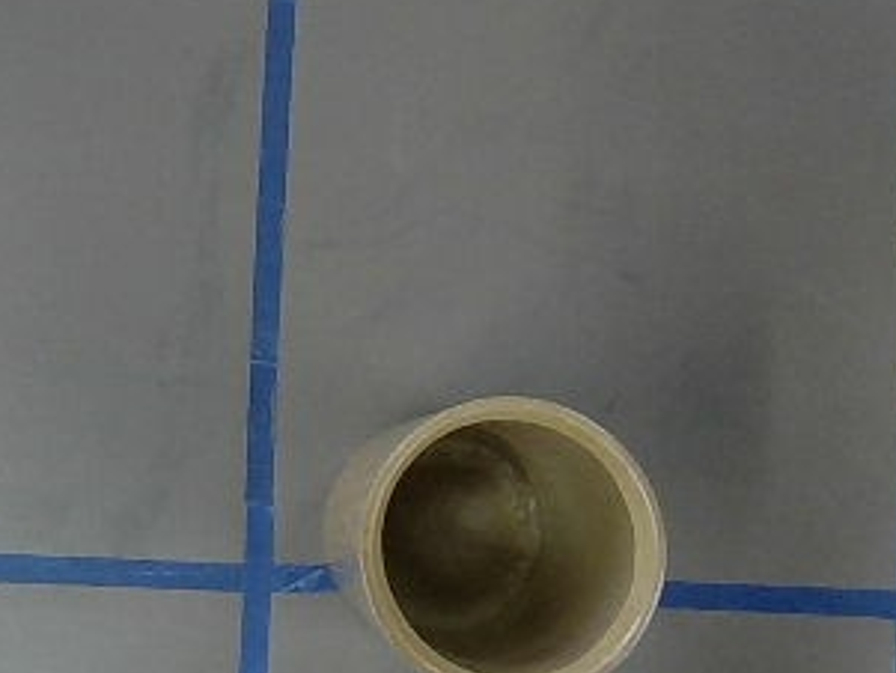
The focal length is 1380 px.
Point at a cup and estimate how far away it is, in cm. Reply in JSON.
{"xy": [492, 531], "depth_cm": 48.4}
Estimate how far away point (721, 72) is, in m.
0.50
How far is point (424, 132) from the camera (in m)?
0.50
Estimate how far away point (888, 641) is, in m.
0.50
